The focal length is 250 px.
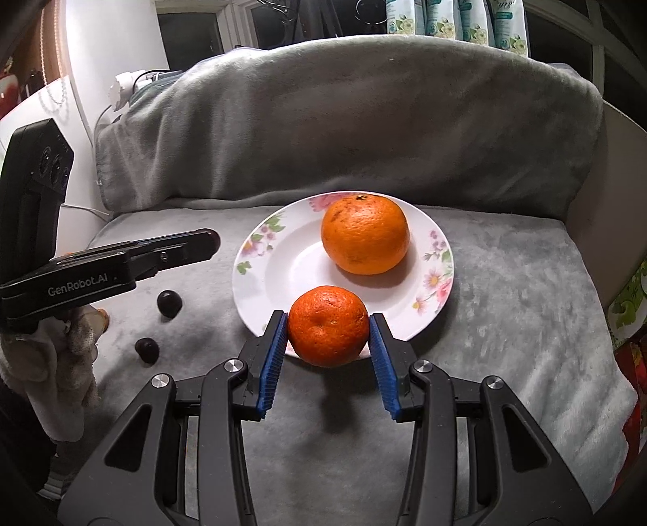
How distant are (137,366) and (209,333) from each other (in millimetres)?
91

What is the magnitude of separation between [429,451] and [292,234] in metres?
0.218

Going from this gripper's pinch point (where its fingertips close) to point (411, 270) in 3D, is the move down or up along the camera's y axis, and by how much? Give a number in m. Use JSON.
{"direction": "up", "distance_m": 0.024}

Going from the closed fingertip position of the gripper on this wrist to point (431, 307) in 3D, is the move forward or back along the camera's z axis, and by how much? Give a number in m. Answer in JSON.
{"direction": "forward", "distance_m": 0.021}

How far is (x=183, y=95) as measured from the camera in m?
0.232

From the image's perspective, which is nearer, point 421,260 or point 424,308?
point 424,308

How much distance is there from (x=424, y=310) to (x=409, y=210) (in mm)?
106

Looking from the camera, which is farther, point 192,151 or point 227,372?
point 192,151

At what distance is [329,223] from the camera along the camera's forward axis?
7.47 inches

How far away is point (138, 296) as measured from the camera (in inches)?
9.30

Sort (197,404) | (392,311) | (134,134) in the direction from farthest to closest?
(134,134), (392,311), (197,404)

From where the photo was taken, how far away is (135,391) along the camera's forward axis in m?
0.149

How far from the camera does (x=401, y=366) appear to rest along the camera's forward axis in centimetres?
7.7

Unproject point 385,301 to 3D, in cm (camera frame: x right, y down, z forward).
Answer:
(4.7, 3.6, 18.8)

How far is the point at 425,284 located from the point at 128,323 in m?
0.303

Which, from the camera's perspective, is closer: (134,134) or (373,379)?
(373,379)

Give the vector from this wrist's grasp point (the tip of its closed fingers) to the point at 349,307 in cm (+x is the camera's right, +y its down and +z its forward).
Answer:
(1.0, -1.3, -1.9)

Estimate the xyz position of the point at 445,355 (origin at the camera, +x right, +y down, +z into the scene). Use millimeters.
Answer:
(84, 70, 149)

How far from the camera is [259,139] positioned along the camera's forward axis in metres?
0.256

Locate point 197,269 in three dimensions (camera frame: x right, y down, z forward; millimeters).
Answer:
(-142, 16, 252)

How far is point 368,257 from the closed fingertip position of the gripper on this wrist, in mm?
67

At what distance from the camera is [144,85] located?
25.1cm

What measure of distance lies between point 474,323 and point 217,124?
345 mm

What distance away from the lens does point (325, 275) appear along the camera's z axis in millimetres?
216

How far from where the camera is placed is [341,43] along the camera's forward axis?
17.4cm

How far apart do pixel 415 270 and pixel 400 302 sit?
3.2cm

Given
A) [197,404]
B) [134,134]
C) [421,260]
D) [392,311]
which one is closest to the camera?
[197,404]
